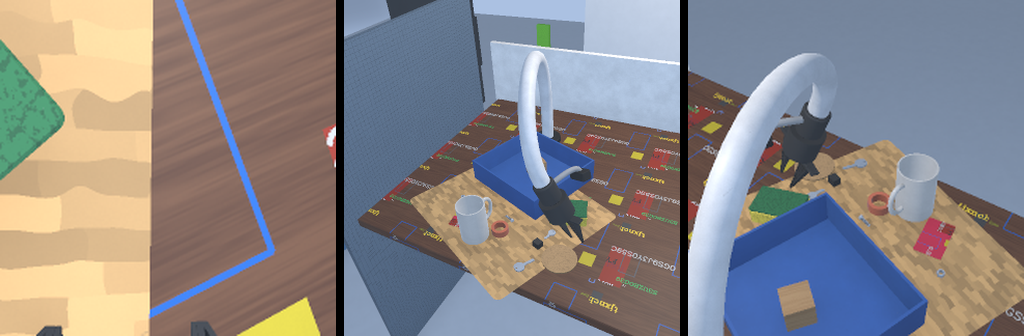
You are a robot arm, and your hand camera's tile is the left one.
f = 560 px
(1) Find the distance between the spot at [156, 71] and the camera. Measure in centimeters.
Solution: 17.0 cm
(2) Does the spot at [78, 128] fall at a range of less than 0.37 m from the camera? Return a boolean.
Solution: True
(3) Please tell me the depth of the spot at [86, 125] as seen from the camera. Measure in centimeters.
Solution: 16.3 cm
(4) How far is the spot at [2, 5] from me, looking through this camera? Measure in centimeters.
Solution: 15.6 cm
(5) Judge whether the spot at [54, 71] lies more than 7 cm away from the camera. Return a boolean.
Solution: True
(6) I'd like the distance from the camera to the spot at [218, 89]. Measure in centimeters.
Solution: 17.5 cm
